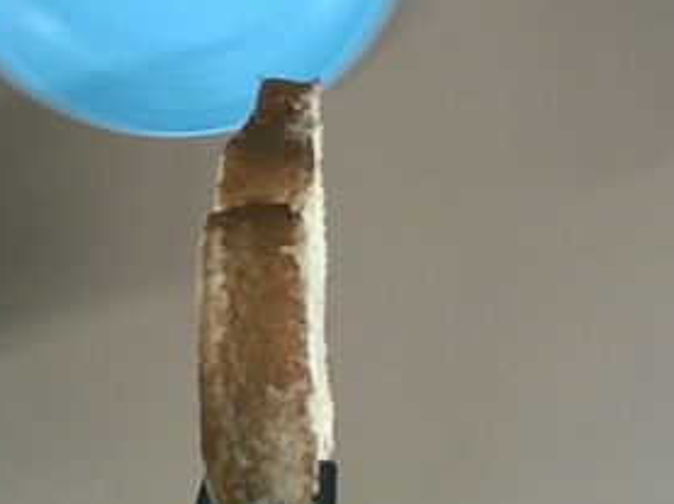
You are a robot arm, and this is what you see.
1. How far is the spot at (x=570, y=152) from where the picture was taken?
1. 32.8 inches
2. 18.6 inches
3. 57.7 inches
2
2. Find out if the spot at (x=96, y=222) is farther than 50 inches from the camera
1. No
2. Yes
1
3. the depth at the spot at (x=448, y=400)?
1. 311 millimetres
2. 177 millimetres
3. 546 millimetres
3
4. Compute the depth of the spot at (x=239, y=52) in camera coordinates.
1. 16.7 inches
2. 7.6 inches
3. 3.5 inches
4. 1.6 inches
1
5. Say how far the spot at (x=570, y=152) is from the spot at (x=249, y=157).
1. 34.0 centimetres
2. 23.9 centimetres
1
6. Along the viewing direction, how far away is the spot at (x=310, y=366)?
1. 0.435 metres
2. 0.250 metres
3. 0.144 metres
3
